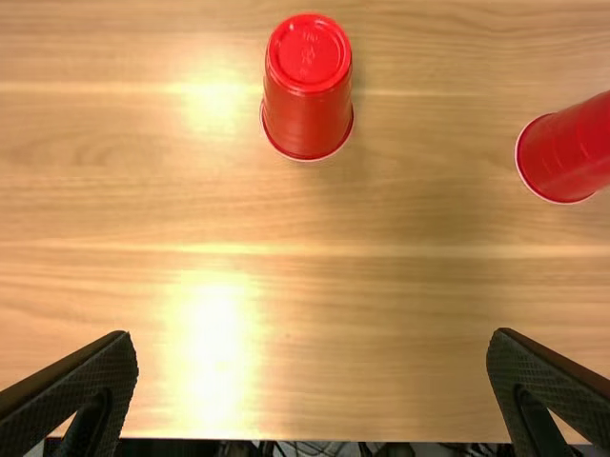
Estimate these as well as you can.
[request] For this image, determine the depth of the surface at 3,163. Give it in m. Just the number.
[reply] 0.368
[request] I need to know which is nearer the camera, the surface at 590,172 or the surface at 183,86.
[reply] surface at 590,172
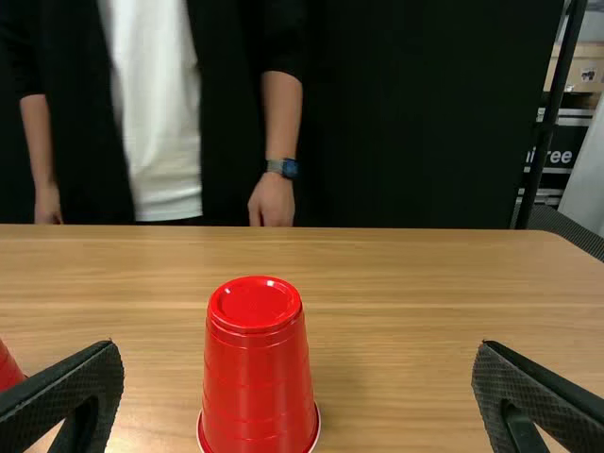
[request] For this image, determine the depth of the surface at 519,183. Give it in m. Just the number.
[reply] 0.879
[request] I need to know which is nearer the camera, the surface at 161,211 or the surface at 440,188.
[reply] surface at 161,211
